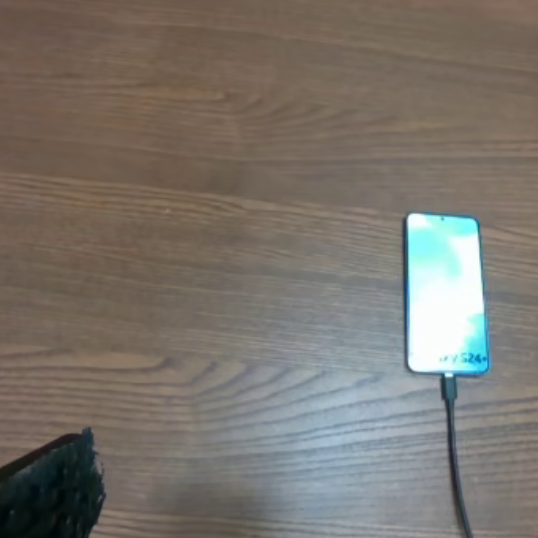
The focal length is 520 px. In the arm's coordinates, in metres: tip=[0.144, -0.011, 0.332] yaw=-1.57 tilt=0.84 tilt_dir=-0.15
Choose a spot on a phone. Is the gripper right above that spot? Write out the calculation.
Phone: at (447, 314)
Spot straight below the gripper: (275, 477)
Offset right in the picture: about 0.148 m
Offset up in the picture: about 0.142 m
Picture right, in the arm's axes = (cos(yaw), sin(yaw)) = (cos(-1.57), sin(-1.57)) = (0.001, -1.000)
Picture up, in the arm's axes = (-sin(yaw), cos(yaw)) = (1.000, 0.001)
Move = offset right * picture right + offset up * picture up = 0.148 * (0.001, -1.000) + 0.142 * (1.000, 0.001) = (0.142, -0.148) m
Goal = tip + move = (0.144, -0.011) + (0.142, -0.148) = (0.286, -0.159) m
Length of the move = sqrt(0.142^2 + (-0.148)^2) = 0.205 m
Lined up (within 0.02 m)? 0.205 >= 0.02, so no
